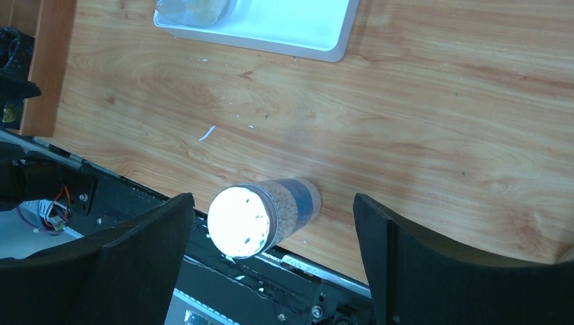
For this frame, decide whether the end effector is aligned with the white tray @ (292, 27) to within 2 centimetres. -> no
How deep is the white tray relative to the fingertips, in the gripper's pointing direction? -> 28.3 centimetres or so.
